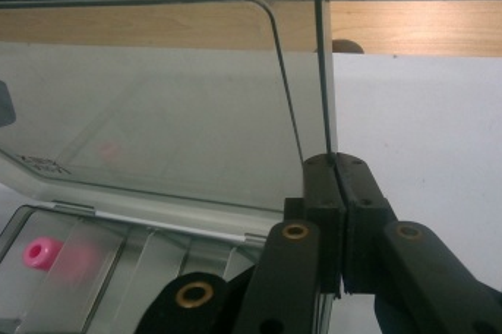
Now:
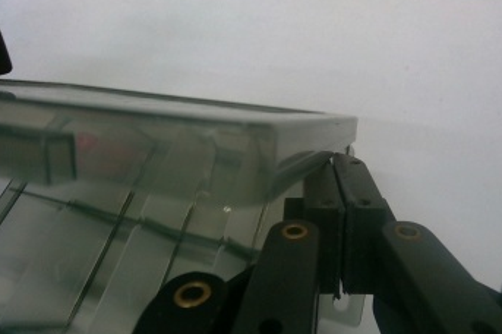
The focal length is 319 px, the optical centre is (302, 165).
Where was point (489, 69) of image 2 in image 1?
[471, 142]
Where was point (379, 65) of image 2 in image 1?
[358, 139]
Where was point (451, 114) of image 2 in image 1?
[436, 195]
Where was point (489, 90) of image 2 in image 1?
[473, 165]
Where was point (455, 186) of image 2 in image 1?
hidden
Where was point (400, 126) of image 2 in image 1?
hidden
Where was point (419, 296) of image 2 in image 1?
on the gripper
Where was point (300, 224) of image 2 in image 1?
on the gripper
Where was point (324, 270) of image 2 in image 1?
on the gripper
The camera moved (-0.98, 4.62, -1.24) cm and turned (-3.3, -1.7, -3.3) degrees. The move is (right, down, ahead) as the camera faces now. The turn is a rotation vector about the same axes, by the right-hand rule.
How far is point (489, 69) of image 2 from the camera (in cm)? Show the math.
In image 1: (471, 142)
Lens distortion: small
Corrected for the turn = (471, 142) rotated by (3.3, 1.7, 3.3) degrees = (486, 133)
Shift in y = 133 - 69 = 64 px
Pixels from centre = 133 - 165 = -32 px
Depth = (focal length × move down - pixels from centre × move ahead) / shift = (319 × 4.62 - (-32) × (-1.24)) / 64 = (1473.78 - 39.68) / 64 = 1434.1 / 64 = 22.4 cm
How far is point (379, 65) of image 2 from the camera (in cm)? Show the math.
In image 1: (358, 139)
Lens distortion: small
Corrected for the turn = (358, 139) rotated by (3.3, 1.7, 3.3) degrees = (370, 124)
Shift in y = 124 - 65 = 59 px
Pixels from centre = 124 - 165 = -41 px
Depth = (focal length × move down - pixels from centre × move ahead) / shift = (319 × 4.62 - (-41) × (-1.24)) / 59 = (1473.78 - 50.84) / 59 = 1422.94 / 59 = 24.1 cm
